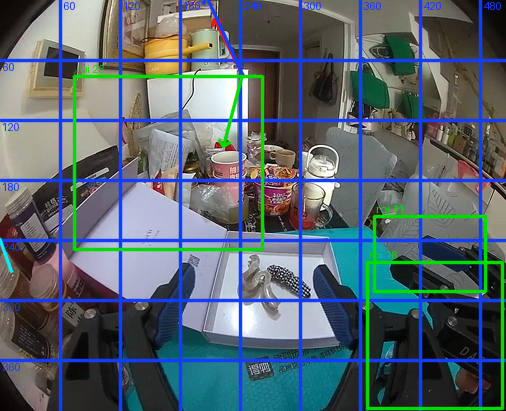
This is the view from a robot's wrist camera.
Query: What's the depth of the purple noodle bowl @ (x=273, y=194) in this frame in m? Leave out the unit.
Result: 0.501
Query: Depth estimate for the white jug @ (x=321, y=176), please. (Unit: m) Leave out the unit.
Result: 0.507
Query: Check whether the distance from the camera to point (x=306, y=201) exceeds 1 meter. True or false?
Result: False
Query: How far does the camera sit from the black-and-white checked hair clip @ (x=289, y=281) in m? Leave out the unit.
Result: 0.339
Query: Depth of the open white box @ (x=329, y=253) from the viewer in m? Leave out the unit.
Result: 0.374
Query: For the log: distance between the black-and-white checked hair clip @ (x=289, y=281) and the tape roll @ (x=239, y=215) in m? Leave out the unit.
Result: 0.242
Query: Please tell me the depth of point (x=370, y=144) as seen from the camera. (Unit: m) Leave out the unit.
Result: 0.691
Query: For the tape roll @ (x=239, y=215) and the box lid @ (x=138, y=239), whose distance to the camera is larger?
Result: tape roll
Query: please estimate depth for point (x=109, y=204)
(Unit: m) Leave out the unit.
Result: 0.264
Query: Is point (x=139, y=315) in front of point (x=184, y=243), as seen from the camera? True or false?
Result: True
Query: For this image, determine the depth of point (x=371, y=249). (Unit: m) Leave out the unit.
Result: 0.416
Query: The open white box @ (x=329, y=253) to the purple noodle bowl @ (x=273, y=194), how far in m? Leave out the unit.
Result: 0.210
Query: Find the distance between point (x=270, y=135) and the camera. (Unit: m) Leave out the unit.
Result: 3.745
